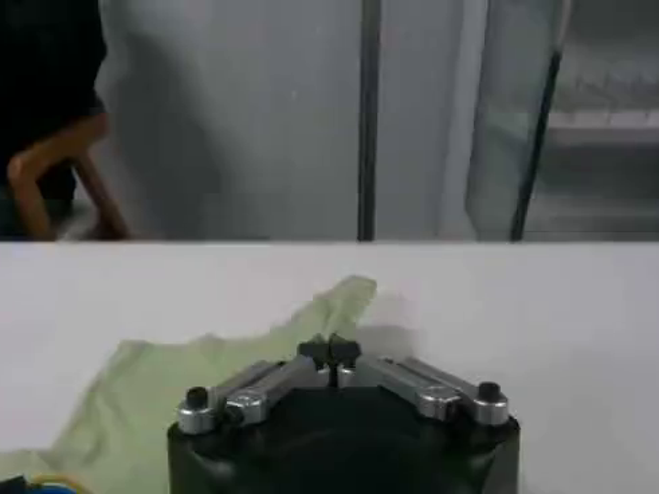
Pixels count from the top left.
Of pixel (132, 44) and pixel (214, 224), the one nearer the lens is pixel (132, 44).
The depth of pixel (293, 293) is 1.1 feet.
The range from the camera to pixel (450, 122) is 5.1 feet.
